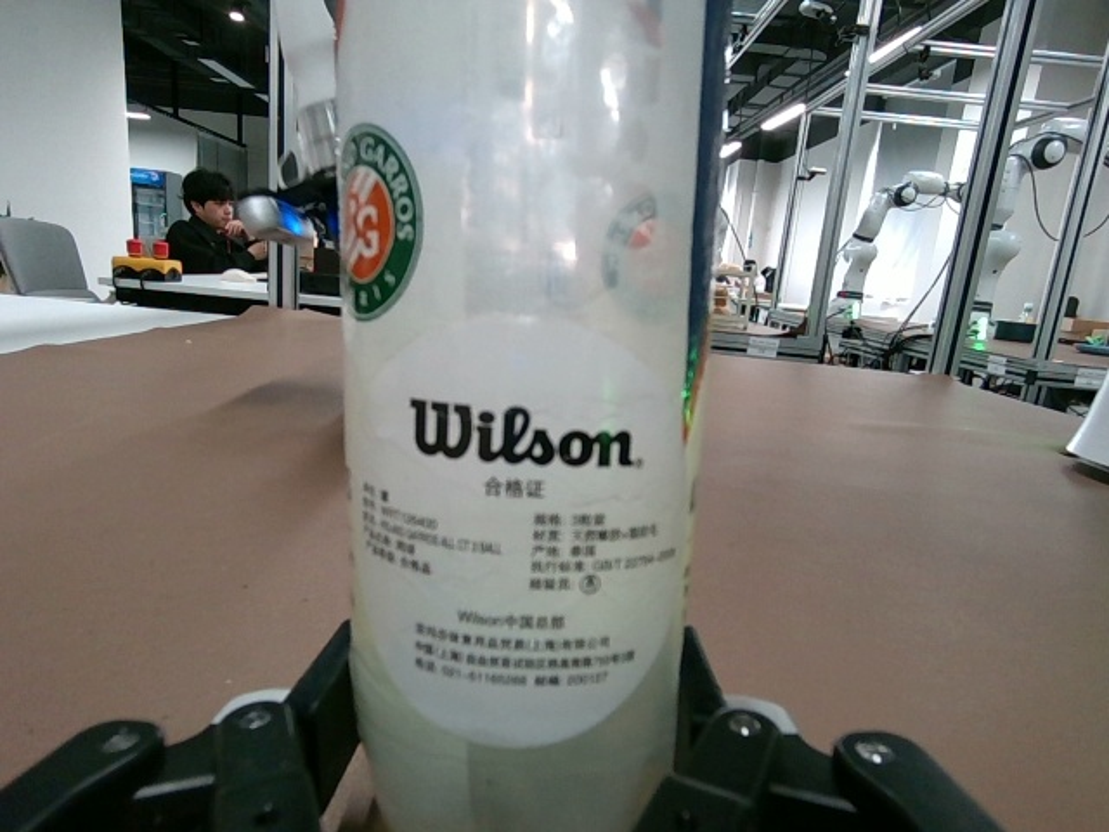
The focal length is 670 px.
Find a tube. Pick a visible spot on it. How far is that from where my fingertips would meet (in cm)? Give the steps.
Where the fingertips would meet: at (517, 677), depth: about 16.4 cm
Tube: at (522, 347), depth: about 9.4 cm
Forward = object depth - fingertip depth = 9.4 - 16.4 = -7.0 cm
Right of the fingertips: about 0.5 cm
Down from the fingertips: about -7.3 cm
Distance = sqrt(forward^2 + right^2 + down^2) = sqrt((-7.0)^2 + 0.5^2 + (-7.3)^2) = 10.1 cm
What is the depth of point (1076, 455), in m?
0.568
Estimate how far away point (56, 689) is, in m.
0.181
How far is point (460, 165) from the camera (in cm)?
9.1
